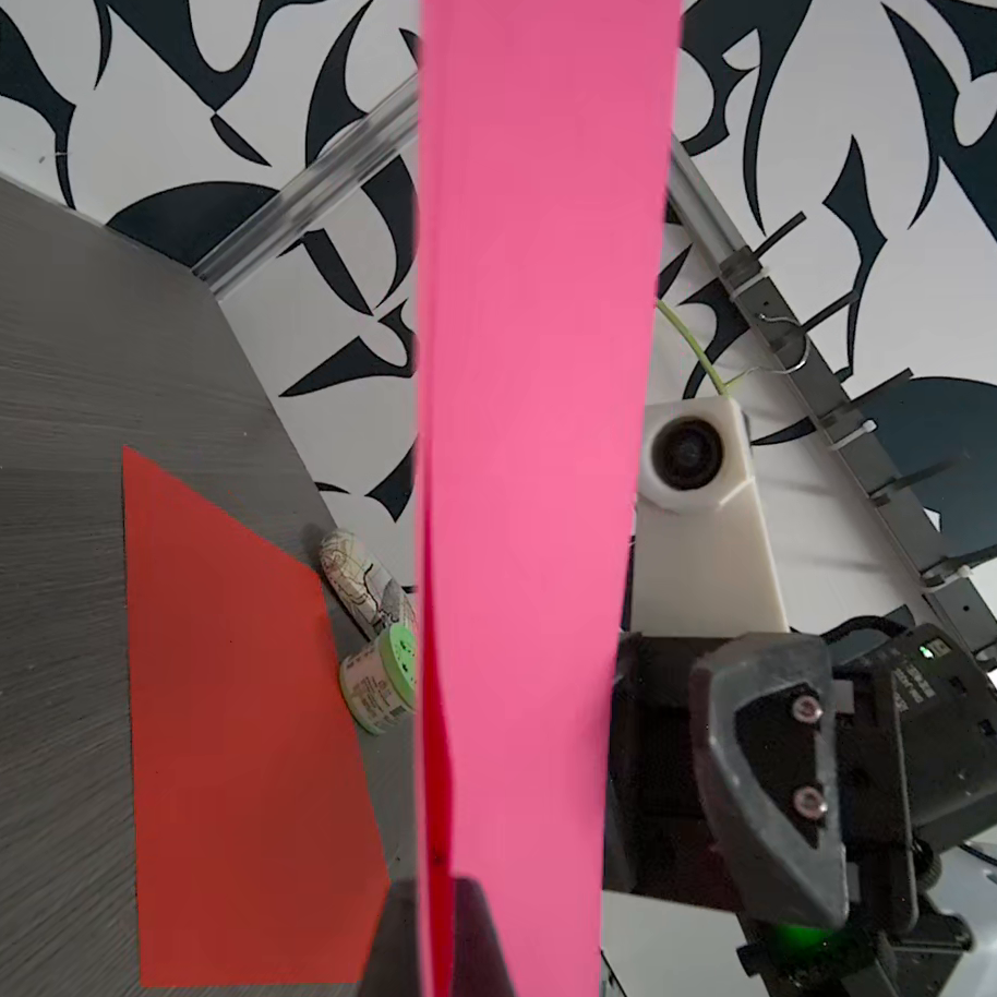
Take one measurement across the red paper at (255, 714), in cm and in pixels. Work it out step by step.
True size ≈ 30.7 cm
Edges: (249, 531), (265, 983)
Size in pixels = sqrt((265 - 249)^2 + (983 - 531)^2) = 452 px
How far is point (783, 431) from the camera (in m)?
0.69
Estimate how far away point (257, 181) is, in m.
0.77
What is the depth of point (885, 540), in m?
0.67
